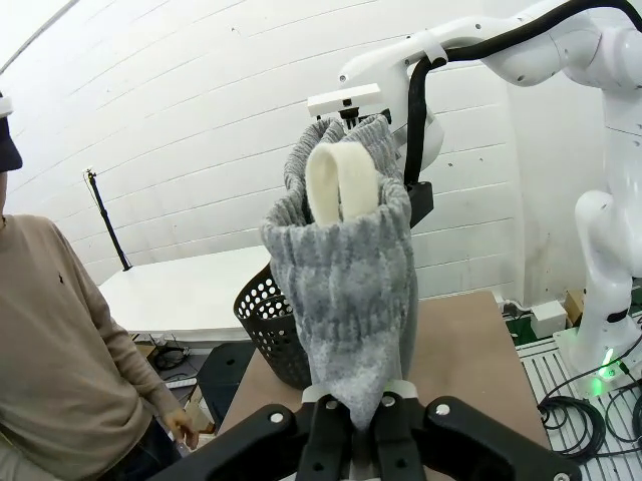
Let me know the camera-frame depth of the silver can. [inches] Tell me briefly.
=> I can't find the silver can in this picture.
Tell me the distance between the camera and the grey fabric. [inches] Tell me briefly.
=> Its depth is about 3.6 inches.
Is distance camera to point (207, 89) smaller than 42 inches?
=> no
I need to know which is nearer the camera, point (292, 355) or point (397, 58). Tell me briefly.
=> Closer: point (397, 58)
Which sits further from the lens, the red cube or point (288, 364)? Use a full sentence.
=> This image doesn't seem to have a red cube in it.
